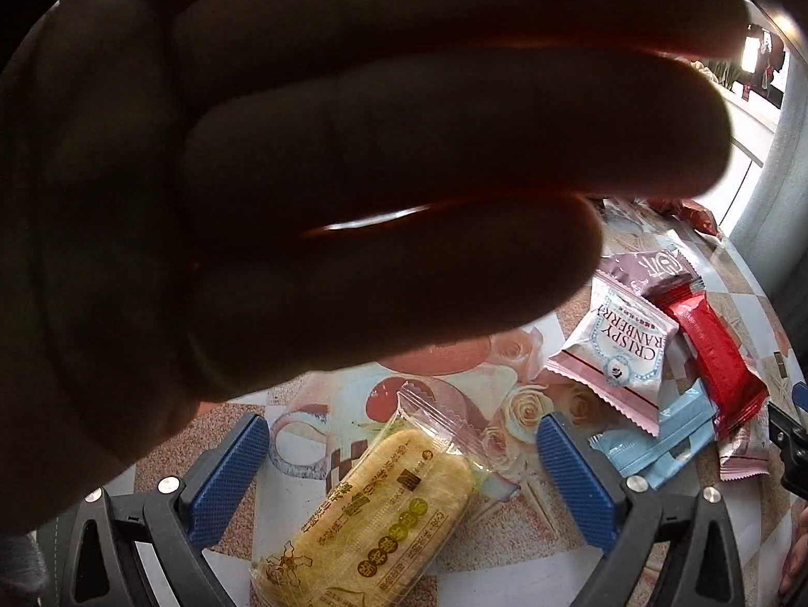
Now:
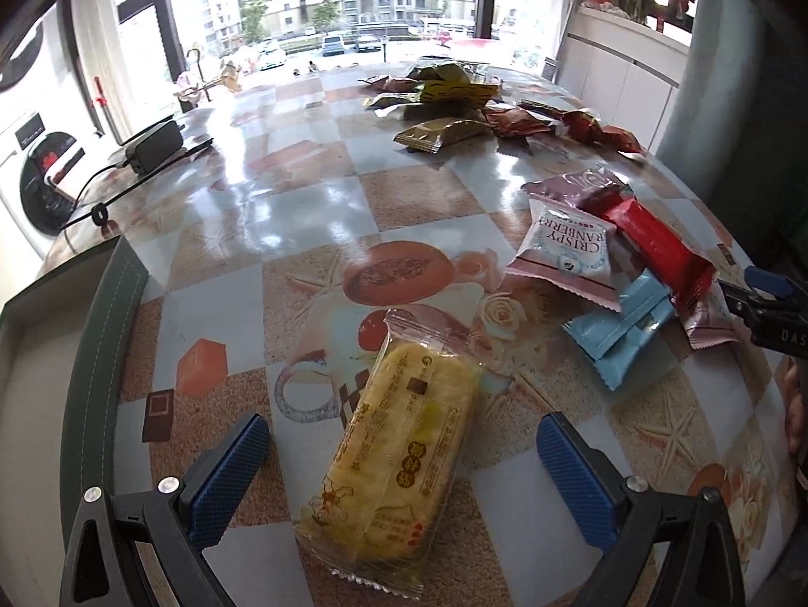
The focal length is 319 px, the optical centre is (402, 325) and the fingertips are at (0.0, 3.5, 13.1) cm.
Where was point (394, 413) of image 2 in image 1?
[376, 502]
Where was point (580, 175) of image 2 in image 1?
[652, 257]
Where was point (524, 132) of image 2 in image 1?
[604, 194]
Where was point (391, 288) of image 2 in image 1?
[417, 355]
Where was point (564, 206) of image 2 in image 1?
[628, 292]
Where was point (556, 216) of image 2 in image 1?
[618, 307]
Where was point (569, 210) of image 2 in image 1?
[633, 297]
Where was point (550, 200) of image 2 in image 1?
[615, 282]
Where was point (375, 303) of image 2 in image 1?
[395, 368]
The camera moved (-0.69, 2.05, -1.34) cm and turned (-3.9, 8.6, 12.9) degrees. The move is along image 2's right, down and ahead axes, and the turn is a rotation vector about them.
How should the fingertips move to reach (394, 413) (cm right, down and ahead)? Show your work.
Match in image 1: (376, 502)
Lens distortion: too large to triangulate
Estimated depth ≈ 10.0 cm
Right of the camera = (x - centre x) * depth / focal length = (394 - 402) * 10.0 / 319 = -0.3 cm
Down from the camera = (y - centre y) * depth / focal length = (413 - 325) * 10.0 / 319 = 2.8 cm
Offset = (right, down, depth) - fingertips = (-0.3, 2.8, 10.0) - (0.0, 3.5, 13.1) = (-0.3, -0.7, -3.1) cm
Between the fingers? maybe
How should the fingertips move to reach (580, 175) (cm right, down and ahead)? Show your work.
Match in image 1: (652, 257)
Lens distortion: too large to triangulate
Estimated depth ≈ 18.1 cm
Right of the camera ≈ 12.6 cm
Down from the camera ≈ -10.6 cm
Offset = (right, down, depth) - fingertips = (12.6, -10.6, 18.1) - (0.0, 3.5, 13.1) = (12.6, -14.1, 5.0) cm
Between the fingers? no
